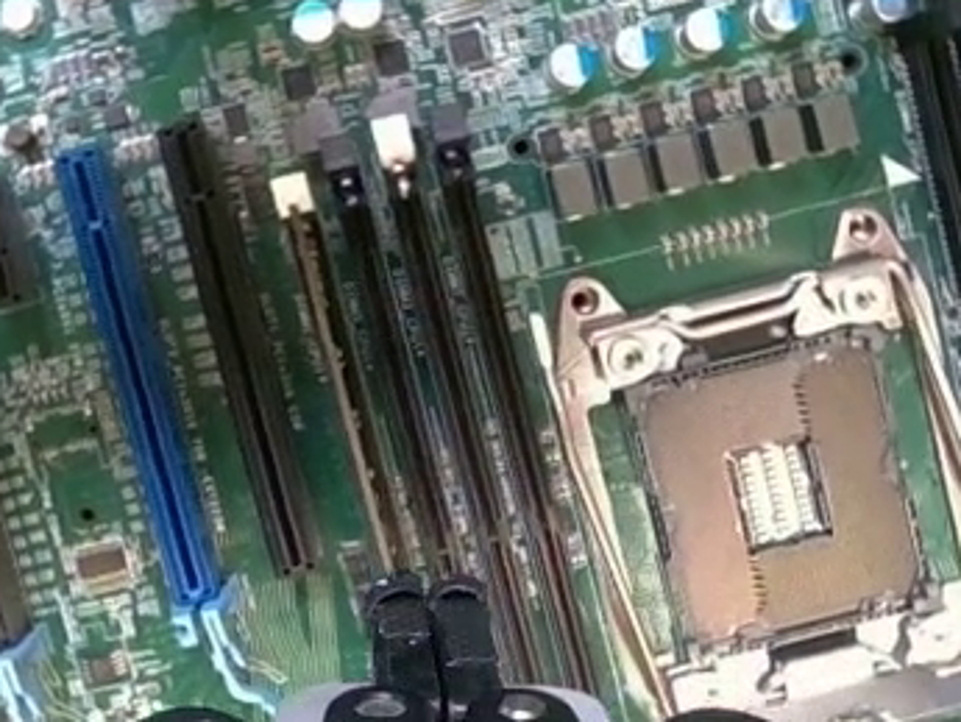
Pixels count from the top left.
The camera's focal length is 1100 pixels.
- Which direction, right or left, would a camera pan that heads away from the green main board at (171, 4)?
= right
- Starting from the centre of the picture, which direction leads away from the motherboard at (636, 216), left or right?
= left
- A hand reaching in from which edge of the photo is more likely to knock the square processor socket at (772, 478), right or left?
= right
